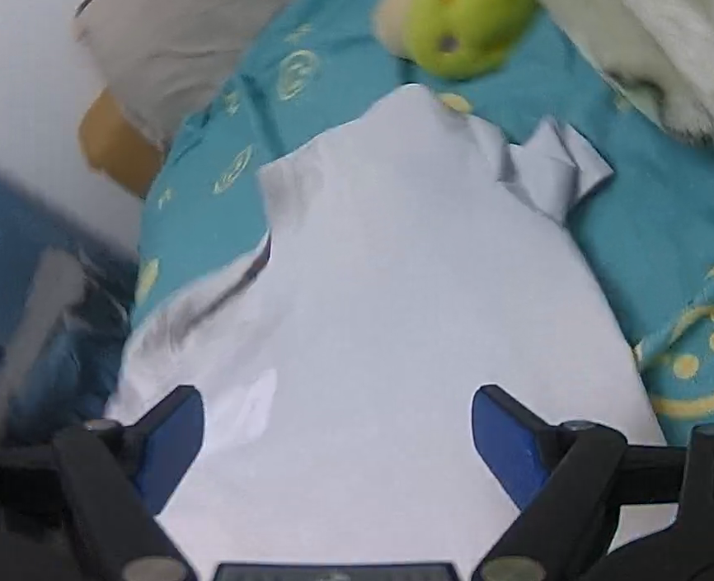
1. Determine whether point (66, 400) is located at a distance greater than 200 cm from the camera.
No
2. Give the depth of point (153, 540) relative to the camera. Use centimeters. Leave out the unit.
6.4
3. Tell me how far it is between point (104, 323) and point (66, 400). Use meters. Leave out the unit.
0.164
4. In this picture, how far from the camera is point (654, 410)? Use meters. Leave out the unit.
0.234
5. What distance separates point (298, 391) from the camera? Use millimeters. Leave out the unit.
395
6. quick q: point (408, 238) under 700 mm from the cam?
Yes
